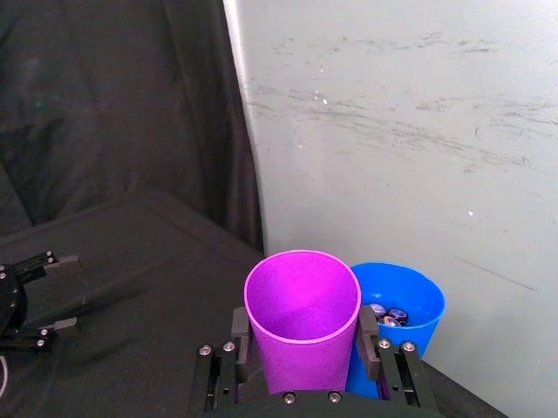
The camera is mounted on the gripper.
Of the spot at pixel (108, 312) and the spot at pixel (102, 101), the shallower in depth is the spot at pixel (108, 312).
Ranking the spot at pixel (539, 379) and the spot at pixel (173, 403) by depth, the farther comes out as the spot at pixel (539, 379).
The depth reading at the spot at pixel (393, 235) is 674 mm.
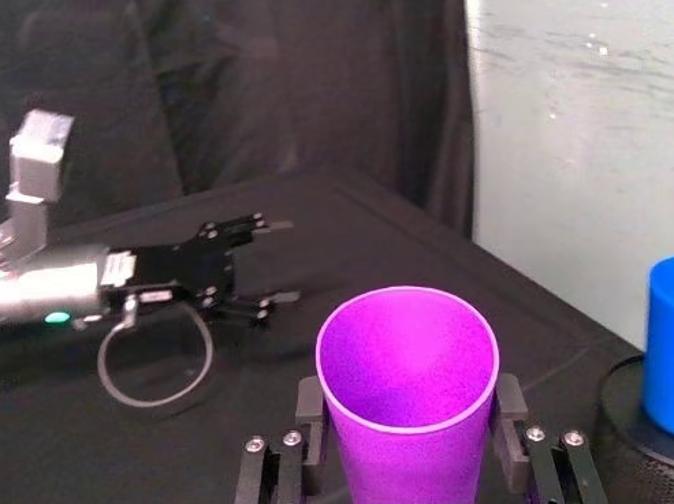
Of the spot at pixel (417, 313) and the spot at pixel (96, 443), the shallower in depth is the spot at pixel (417, 313).
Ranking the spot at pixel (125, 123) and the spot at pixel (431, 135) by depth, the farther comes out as the spot at pixel (431, 135).
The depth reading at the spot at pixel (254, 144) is 879 mm.
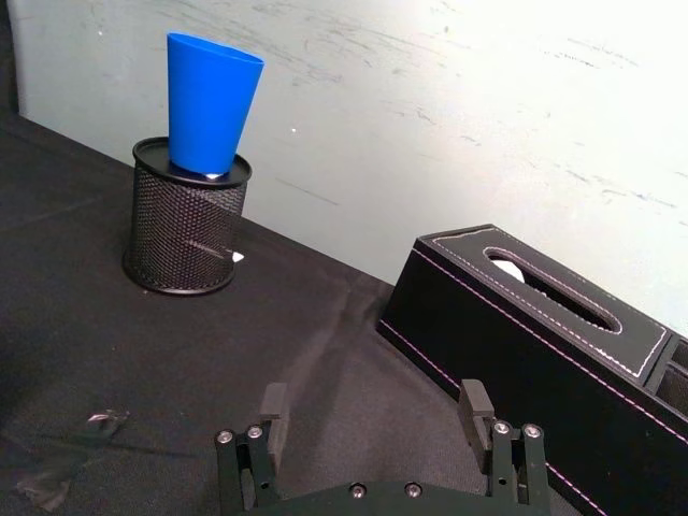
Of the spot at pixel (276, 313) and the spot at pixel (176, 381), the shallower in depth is the spot at pixel (176, 381).
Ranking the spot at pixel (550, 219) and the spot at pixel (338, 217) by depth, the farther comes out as the spot at pixel (338, 217).
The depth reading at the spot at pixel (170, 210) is 288 mm.
